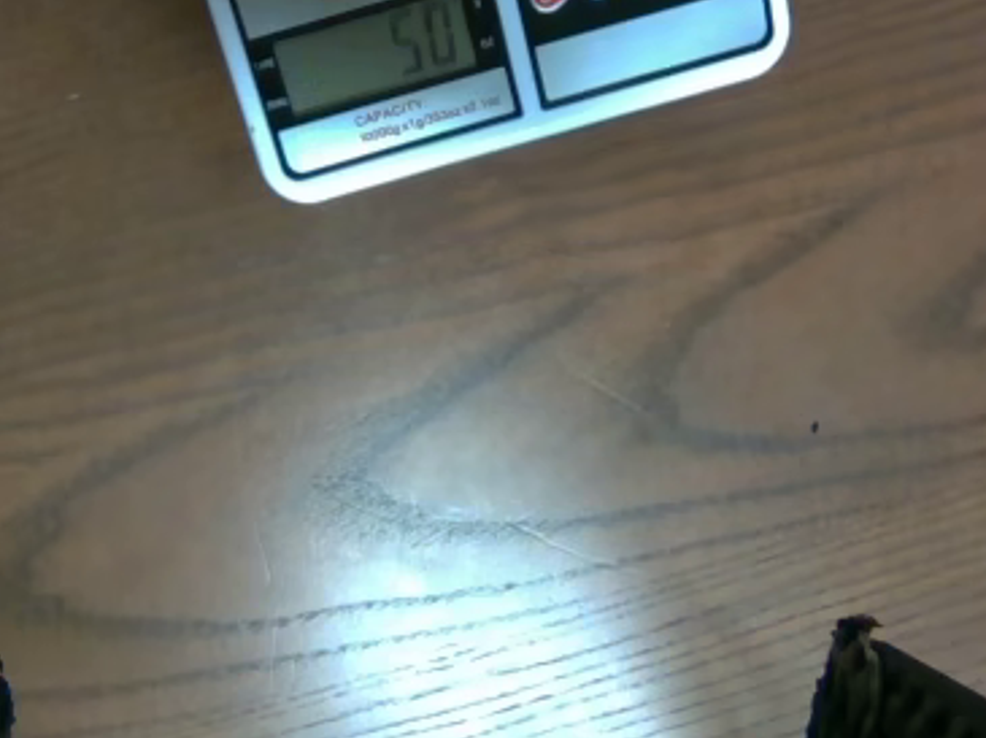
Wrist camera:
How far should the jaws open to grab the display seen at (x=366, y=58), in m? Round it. roughly 0.02 meters
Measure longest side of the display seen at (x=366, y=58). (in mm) I'd say 51 millimeters.
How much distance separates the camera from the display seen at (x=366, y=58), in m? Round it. The display seen at (x=366, y=58) sits about 0.23 meters away.
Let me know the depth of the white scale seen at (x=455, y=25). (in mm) Roughly 234 millimeters from the viewpoint.
